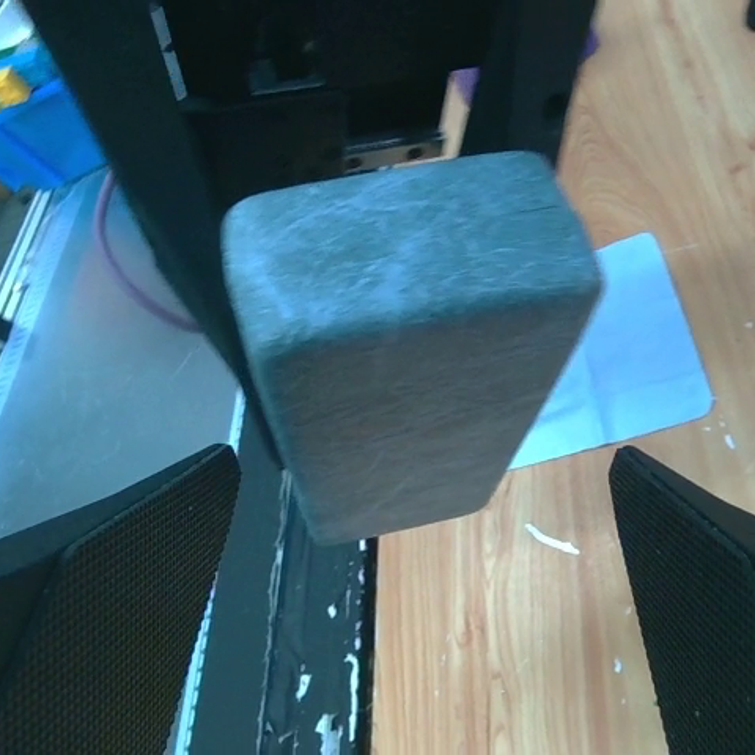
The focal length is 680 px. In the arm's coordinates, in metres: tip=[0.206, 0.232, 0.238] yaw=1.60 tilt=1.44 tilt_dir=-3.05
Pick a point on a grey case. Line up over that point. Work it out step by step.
Grey case: pixel (414, 282)
Where the gripper would land: (421, 462)
Offset right in the image: about 0.022 m
Offset up in the image: about 0.007 m
Image right, in the arm's axes = (cos(yaw), sin(yaw)) = (cos(1.60), sin(1.60)) = (-0.029, 1.000)
Image up, in the arm's axes = (-sin(yaw), cos(yaw)) = (-1.000, -0.029)
Move = offset right * image right + offset up * image up = 0.022 * (-0.029, 1.000) + 0.007 * (-1.000, -0.029) = (-0.008, 0.022) m
New position = tip + move = (0.206, 0.232) + (-0.008, 0.022) = (0.198, 0.254) m
Distance to move = sqrt((-0.008)^2 + 0.022^2) = 0.023 m
Lined up already (within 0.02 m)? 0.023 >= 0.02, so no
